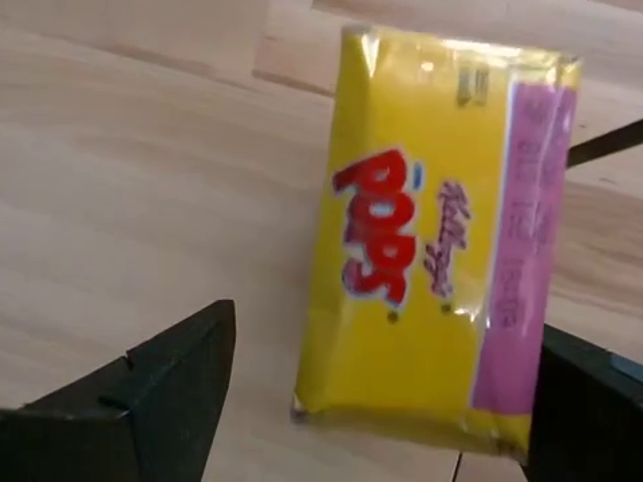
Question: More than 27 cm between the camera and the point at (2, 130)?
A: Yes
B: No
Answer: B: No

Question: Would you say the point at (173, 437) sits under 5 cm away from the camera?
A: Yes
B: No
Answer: B: No

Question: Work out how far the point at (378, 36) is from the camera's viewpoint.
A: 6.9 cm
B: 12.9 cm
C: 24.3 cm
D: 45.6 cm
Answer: A: 6.9 cm

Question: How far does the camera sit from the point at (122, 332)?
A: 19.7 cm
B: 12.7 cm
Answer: A: 19.7 cm

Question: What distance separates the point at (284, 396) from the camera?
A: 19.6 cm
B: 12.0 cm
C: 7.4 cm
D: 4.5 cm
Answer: A: 19.6 cm

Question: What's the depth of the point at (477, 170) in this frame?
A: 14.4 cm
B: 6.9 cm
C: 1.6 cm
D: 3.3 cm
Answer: B: 6.9 cm

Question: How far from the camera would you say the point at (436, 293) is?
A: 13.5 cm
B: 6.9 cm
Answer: B: 6.9 cm

